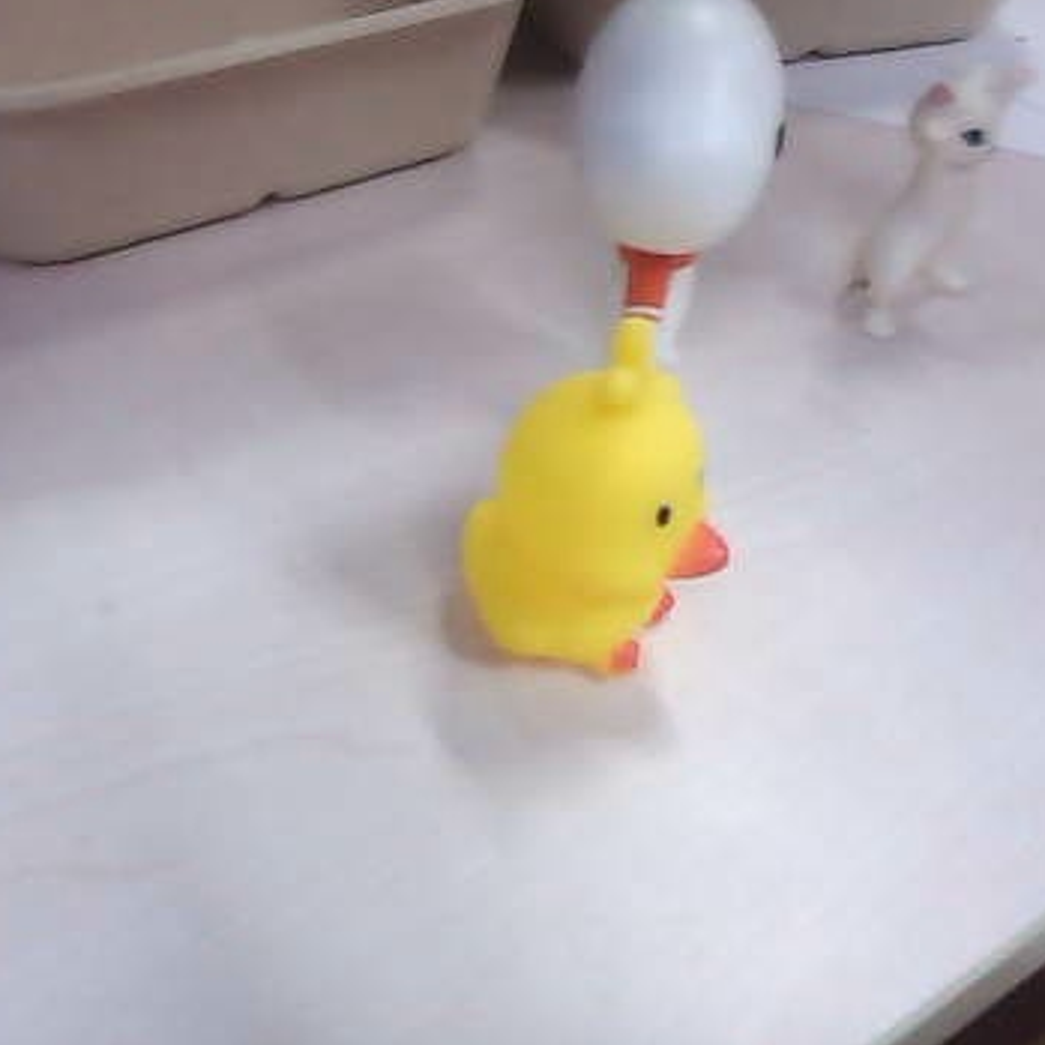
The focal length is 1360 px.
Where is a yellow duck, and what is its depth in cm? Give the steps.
Position in the image: (594, 516)
Endpoints: (495, 637), (688, 411)
Size in pixels = √((688 − 495)² + (637 − 411)²) = 297 px
Actual size ≈ 5.0 cm
Depth = focal length × actual size ÷ size in pixels = 1360 × 5.0 ÷ 297 = 22.9 cm
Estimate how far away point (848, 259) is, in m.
0.342
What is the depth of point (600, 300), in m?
0.327
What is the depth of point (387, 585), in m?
0.256
